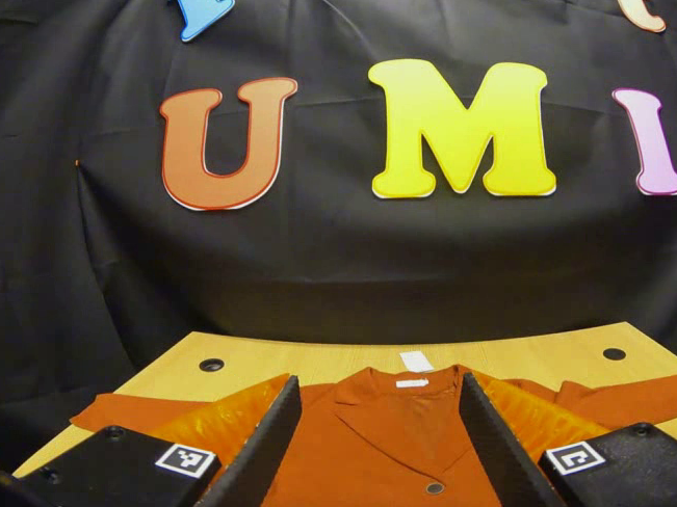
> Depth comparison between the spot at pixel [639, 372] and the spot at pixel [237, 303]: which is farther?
The more distant is the spot at pixel [237, 303].
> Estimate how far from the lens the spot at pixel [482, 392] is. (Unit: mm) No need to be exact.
Estimated at 117mm.
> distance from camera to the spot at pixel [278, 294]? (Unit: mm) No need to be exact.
Maybe 661mm.
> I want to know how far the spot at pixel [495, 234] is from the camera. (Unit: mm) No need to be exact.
It's about 544mm away.
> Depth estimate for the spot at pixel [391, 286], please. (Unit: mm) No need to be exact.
It's roughly 611mm from the lens.
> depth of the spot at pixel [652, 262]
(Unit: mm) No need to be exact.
The depth is 508mm.
